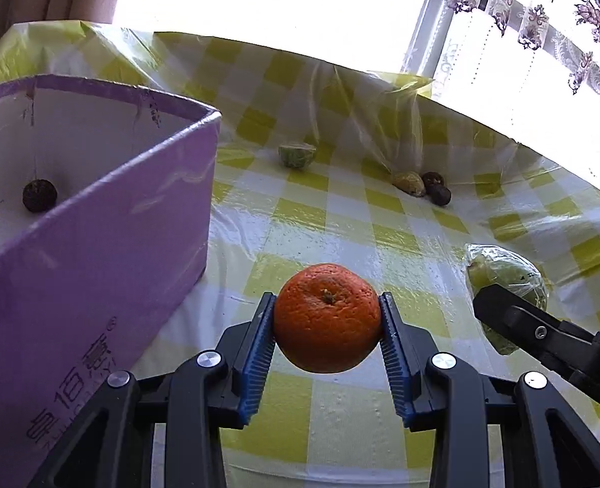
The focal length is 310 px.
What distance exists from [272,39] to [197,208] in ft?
1.590

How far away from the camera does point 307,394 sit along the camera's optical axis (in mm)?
170

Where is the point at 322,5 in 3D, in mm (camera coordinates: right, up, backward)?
(32, 453, -464)

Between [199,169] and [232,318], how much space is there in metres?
0.101

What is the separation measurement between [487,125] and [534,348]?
61.1 centimetres

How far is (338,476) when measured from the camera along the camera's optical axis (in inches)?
5.08

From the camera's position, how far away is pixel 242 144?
0.484 m

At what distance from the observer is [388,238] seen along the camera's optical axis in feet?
1.148

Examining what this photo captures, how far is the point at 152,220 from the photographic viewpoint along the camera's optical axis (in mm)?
124

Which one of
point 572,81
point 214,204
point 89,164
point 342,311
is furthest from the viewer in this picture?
point 572,81

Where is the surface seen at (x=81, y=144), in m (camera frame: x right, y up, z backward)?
(-0.203, 0.085, -0.221)

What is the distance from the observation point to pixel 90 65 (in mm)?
266

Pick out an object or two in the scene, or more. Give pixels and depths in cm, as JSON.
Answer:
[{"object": "yellowish fruit", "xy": [409, 182], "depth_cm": 49.6}, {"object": "halved green fruit", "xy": [296, 155], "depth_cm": 43.4}, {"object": "yellow checked tablecloth", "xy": [328, 214], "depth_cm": 36.2}, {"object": "purple box", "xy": [76, 254], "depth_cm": 7.9}]

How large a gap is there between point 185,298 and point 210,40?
460 millimetres

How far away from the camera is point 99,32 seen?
0.266 meters

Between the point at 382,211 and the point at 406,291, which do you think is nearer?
the point at 406,291

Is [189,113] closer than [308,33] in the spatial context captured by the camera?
Yes

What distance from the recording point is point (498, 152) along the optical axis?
0.510 meters
